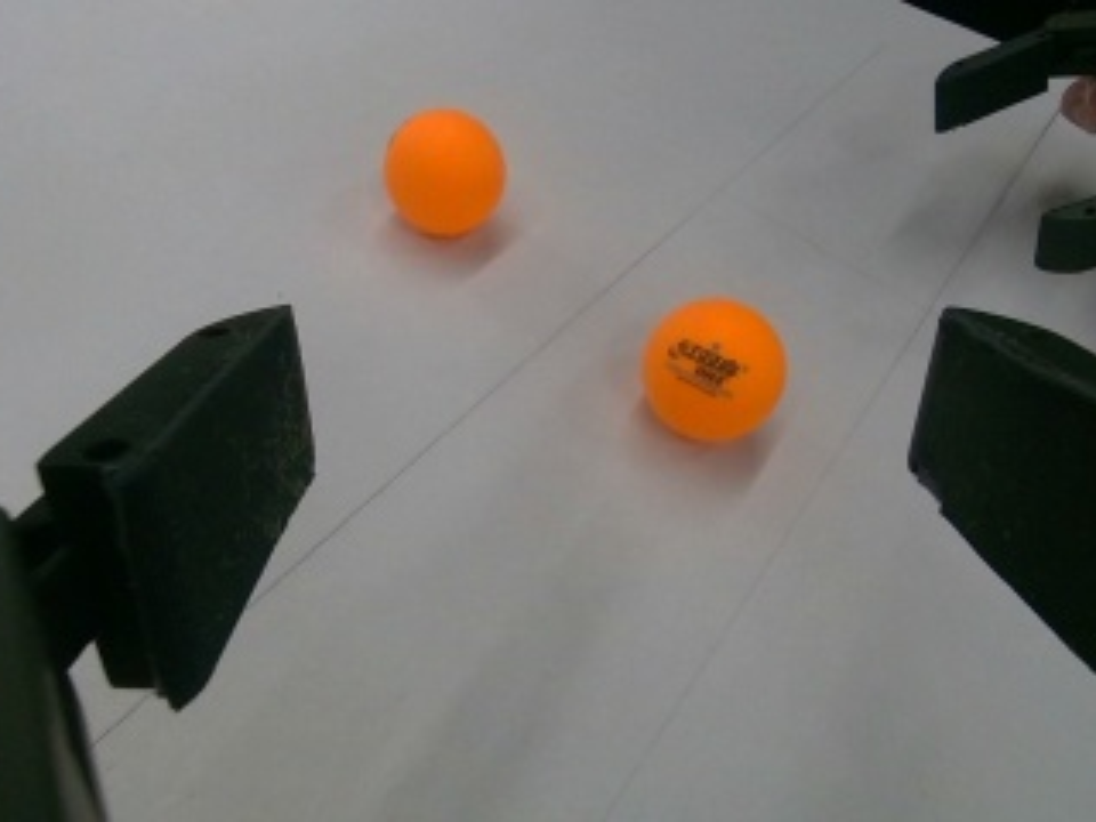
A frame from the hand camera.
Tell me how wide the orange ball near (446, 159) is. Tell me briefly. Answer: 3.8 centimeters
From the camera, how far is the orange ball near (446, 159)? Tell me briefly. Answer: Around 23.0 centimeters.
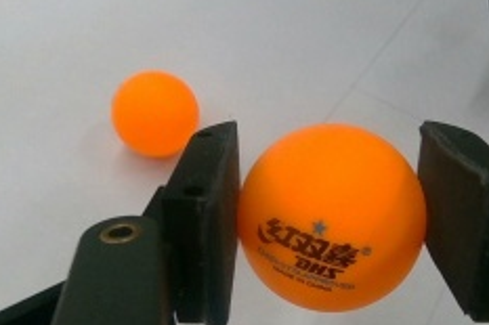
From the camera, how far is the orange ball near (154, 103)? Tell me briefly. Answer: Around 20.0 centimeters.
